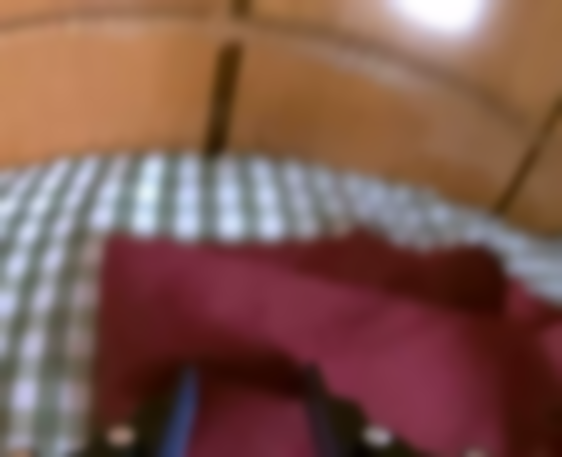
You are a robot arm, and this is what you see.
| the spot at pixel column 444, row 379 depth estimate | 15.3 centimeters |
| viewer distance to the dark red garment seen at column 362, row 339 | 15.5 centimeters |
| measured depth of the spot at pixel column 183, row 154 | 26.2 centimeters |
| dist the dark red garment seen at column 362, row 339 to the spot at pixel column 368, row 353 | 0.7 centimeters |
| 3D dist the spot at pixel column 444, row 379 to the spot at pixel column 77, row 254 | 21.2 centimeters |
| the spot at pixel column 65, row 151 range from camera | 24.4 centimeters |
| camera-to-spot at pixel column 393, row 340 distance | 15.9 centimeters |
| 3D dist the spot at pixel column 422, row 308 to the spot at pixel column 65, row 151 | 28.7 centimeters |
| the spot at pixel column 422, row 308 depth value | 18.0 centimeters |
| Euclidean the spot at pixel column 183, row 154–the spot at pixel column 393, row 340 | 20.3 centimeters |
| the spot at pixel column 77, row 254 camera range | 17.1 centimeters |
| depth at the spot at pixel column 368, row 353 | 15.0 centimeters |
